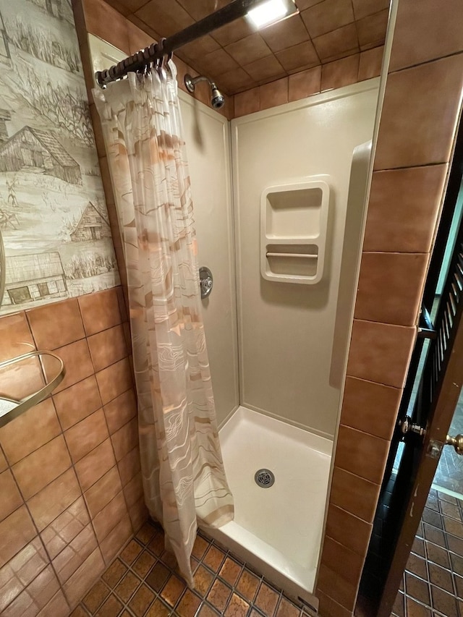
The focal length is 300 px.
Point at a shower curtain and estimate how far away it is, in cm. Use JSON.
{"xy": [166, 309], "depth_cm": 97.8}
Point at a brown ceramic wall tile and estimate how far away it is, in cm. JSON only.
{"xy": [404, 209], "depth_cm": 65.1}
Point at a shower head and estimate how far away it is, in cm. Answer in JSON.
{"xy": [213, 88], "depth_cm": 117.2}
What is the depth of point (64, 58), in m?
0.890
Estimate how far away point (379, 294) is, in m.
0.705
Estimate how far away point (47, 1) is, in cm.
84.4
